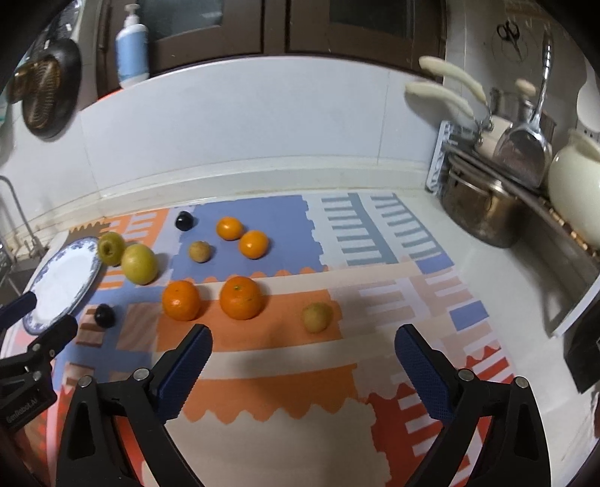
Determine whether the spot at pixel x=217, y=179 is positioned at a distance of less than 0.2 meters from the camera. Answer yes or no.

No

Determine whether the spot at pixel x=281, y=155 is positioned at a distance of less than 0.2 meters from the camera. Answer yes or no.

No

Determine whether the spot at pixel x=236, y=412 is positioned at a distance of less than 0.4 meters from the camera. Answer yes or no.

Yes

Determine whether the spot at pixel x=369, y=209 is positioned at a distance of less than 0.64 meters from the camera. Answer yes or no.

Yes

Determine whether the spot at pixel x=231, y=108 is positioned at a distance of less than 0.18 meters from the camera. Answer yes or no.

No

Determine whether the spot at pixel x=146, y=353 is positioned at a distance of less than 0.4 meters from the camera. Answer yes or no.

Yes

